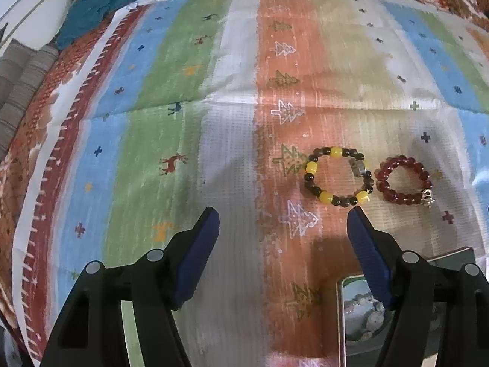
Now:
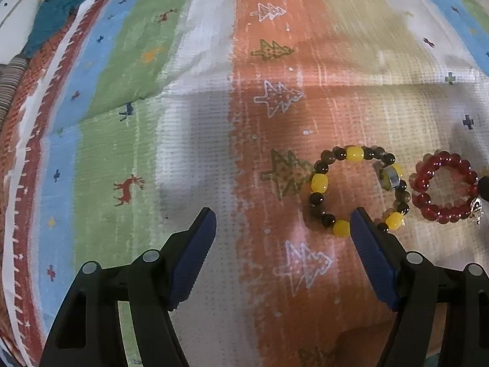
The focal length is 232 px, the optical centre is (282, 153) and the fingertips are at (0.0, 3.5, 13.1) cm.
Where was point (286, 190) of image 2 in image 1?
[289, 170]
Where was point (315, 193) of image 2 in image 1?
[308, 173]
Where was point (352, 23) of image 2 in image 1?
[343, 62]
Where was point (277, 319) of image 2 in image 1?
[279, 254]
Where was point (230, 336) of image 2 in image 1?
[243, 263]
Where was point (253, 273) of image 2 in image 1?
[265, 218]
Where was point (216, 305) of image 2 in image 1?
[236, 239]
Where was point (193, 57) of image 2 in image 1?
[227, 77]
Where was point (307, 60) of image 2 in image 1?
[308, 88]
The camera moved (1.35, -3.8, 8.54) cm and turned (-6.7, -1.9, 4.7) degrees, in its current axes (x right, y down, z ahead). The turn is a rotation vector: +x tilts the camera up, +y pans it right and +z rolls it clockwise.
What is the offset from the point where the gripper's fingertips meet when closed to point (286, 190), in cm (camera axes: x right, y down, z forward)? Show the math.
In image 1: (289, 170)
Lens distortion: small
Without the rotation = (289, 170) rotated by (6.7, 1.9, -4.7) degrees = (297, 142)
Shift in y = 142 - 190 = -48 px
Pixels from centre = 142 - 153 = -11 px
Depth = (focal length · move down - pixels from centre · move ahead) / shift = (232 · (-3.8) - (-11) · 8.54) / (-48) = (-881.6 - (-93.94)) / (-48) = -787.66 / (-48) = 16.4 cm
Right of the camera = (x - centre x) · depth / focal length = (286 - 282) · 16.4 / 232 = 0.3 cm
Down from the camera = (y - centre y) · depth / focal length = (190 - 153) · 16.4 / 232 = 2.6 cm
Offset = (right, down, depth) - fingertips = (0.3, 2.6, 16.4) - (0.0, 3.5, 13.1) = (0.3, -0.9, 3.3) cm
Between the fingers? no
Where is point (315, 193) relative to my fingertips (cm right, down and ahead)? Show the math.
In image 1: (308, 173)
Lens distortion: small
Without the rotation = (308, 173) rotated by (6.7, 1.9, -4.7) degrees = (316, 143)
Shift in y = 143 - 193 = -50 px
Pixels from centre = 143 - 153 = -10 px
Depth = (focal length · move down - pixels from centre · move ahead) / shift = (232 · (-3.8) - (-10) · 8.54) / (-50) = (-881.6 - (-85.4)) / (-50) = -796.2 / (-50) = 15.9 cm
Right of the camera = (x - centre x) · depth / focal length = (315 - 282) · 15.9 / 232 = 2.3 cm
Down from the camera = (y - centre y) · depth / focal length = (193 - 153) · 15.9 / 232 = 2.7 cm
Offset = (right, down, depth) - fingertips = (2.3, 2.7, 15.9) - (0.0, 3.5, 13.1) = (2.3, -0.8, 2.8) cm
Between the fingers? no
